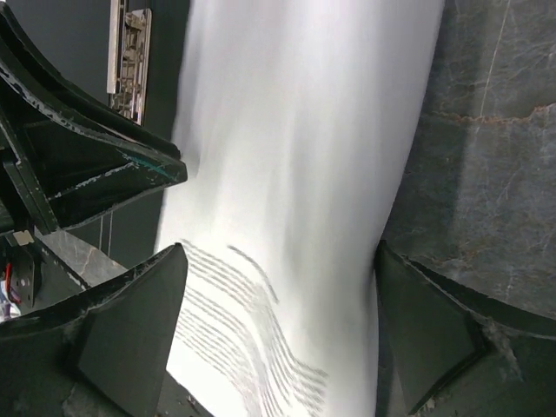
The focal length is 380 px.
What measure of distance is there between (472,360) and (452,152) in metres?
0.100

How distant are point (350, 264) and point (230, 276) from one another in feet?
0.301

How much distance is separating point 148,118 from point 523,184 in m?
0.246

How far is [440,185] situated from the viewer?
0.155 m

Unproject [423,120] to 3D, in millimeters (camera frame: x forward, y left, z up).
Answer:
(158, -62, 37)

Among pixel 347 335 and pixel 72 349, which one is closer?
pixel 72 349

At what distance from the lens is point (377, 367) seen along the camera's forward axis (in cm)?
17.4

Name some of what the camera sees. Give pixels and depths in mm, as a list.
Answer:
- paper (300, 130): 190 mm

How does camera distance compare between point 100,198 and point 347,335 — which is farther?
point 100,198

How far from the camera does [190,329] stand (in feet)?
0.867

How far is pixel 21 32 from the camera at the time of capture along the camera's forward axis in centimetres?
18.9

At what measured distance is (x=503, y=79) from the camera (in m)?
0.139

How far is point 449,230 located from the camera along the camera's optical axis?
15.4cm

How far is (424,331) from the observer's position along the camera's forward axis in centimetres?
9.7

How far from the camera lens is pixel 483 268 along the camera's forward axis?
0.483ft

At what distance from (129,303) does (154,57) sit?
0.231 metres

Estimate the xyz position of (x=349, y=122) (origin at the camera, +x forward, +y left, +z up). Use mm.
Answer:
(170, -33, 39)

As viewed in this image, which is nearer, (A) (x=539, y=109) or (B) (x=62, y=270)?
(A) (x=539, y=109)
